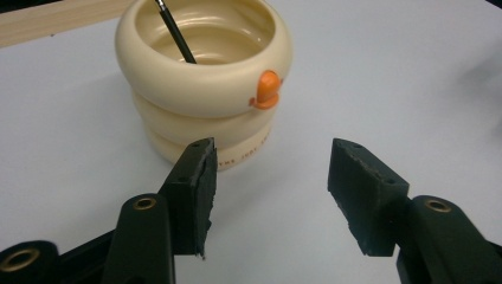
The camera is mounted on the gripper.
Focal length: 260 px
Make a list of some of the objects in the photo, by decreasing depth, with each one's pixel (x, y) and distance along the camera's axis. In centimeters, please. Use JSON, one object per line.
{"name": "cream ceramic cup", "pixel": [242, 50], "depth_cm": 20.1}
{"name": "black pen", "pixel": [165, 13], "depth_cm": 16.1}

